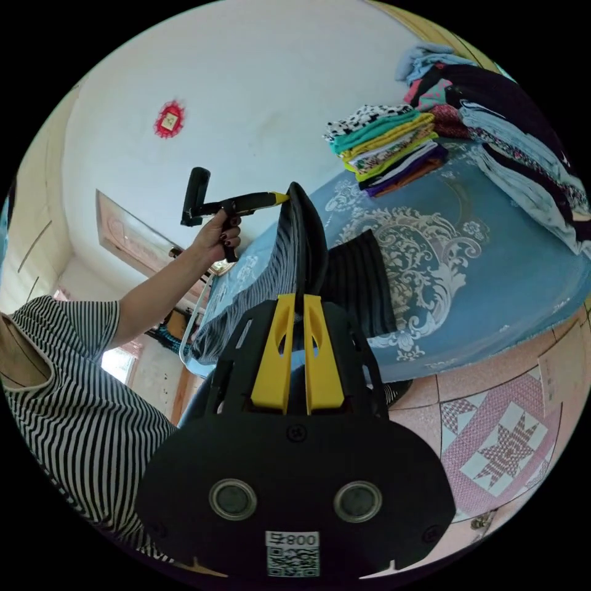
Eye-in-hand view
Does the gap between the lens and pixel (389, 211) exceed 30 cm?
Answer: yes
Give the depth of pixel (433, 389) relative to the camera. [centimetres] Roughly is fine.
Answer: 63 cm
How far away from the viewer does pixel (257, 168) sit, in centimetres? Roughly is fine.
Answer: 93 cm
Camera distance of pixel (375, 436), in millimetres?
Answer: 43 mm
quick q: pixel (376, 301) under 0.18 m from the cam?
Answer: no
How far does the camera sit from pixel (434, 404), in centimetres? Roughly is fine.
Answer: 59 cm
